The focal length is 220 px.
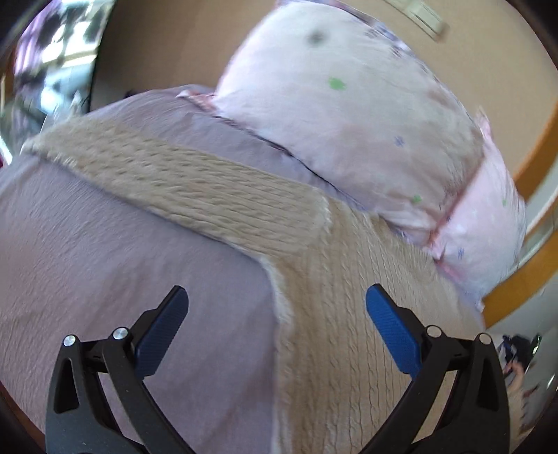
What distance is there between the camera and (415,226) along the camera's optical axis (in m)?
0.365

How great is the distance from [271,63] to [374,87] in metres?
0.164

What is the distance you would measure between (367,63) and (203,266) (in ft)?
1.195

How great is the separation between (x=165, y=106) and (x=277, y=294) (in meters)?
0.321

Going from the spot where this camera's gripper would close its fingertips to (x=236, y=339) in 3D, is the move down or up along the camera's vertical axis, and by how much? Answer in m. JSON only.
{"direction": "down", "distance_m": 0.040}

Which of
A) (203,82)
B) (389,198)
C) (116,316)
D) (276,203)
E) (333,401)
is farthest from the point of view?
(203,82)

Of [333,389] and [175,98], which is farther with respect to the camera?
[175,98]

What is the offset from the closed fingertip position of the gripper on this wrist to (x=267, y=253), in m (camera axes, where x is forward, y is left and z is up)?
(0.048, 0.009, 0.016)

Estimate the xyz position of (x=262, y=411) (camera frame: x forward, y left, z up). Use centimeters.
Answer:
(10.3, 1.1, -11.9)

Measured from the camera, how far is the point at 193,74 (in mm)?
425

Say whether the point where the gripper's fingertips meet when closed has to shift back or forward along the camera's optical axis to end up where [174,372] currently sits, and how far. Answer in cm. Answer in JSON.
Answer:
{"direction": "back", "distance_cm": 3.4}

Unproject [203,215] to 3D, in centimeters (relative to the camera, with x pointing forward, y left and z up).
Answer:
(17.4, 6.4, 1.2)

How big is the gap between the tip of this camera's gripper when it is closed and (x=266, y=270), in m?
0.052

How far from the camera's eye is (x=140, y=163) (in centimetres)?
17.5

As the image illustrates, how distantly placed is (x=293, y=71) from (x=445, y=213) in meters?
0.434

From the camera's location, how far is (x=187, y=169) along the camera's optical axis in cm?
20.2

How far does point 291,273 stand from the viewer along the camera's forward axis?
18.2 cm

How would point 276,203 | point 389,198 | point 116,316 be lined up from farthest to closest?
point 389,198 → point 276,203 → point 116,316

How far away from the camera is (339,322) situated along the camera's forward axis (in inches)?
6.97

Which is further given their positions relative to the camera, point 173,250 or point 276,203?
point 276,203

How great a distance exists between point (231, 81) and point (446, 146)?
16.01 inches

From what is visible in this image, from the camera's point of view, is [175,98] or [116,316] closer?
[116,316]

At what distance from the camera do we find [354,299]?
20.5 centimetres

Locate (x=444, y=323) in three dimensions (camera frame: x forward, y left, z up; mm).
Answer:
(274, -297, -167)

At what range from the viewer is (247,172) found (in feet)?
0.821

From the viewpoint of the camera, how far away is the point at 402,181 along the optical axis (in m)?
0.321

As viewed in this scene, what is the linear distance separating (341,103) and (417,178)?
0.189 metres
